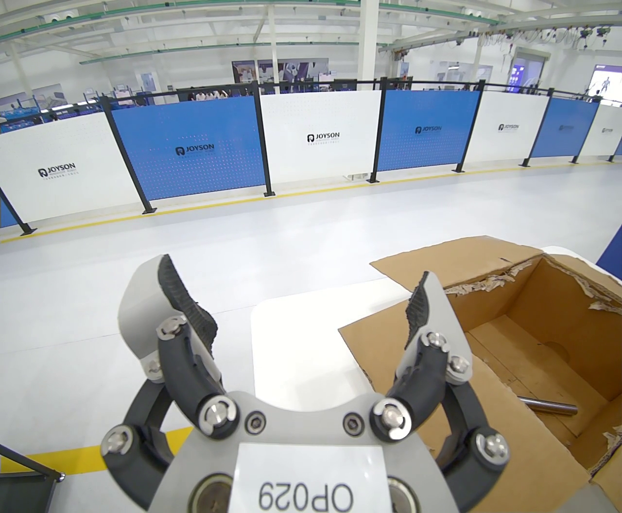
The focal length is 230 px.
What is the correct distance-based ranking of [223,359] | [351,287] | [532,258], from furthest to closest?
[223,359]
[351,287]
[532,258]

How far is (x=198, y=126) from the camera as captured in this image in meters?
2.319

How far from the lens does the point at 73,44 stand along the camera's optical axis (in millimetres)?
5297

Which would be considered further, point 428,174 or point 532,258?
point 428,174

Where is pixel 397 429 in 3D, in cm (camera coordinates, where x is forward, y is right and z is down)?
(6.3, 2.7, 4.7)

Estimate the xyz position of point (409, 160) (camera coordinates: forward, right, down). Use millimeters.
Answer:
(3074, 1440, -1374)

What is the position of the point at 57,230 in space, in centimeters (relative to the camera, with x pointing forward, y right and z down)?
(228.3, -258.5, -33.0)

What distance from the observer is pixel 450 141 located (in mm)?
3088

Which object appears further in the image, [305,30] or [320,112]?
[305,30]

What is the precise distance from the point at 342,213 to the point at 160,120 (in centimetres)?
204.9

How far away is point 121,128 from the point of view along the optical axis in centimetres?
216.0

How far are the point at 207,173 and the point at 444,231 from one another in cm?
251.5

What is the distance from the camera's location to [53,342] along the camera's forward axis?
1190mm

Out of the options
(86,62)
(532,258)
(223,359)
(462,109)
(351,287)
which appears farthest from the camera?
(86,62)

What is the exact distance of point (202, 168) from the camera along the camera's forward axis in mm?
2544

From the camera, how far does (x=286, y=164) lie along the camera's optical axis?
271.4 centimetres

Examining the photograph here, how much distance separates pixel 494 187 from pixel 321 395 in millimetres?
3832

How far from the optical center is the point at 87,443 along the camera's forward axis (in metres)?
0.824

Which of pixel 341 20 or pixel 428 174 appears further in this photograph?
pixel 341 20

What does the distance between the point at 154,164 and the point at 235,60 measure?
6.597m

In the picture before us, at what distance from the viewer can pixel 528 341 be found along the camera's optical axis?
0.428 metres

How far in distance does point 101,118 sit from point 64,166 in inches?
25.63

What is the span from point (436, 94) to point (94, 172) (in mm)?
3966
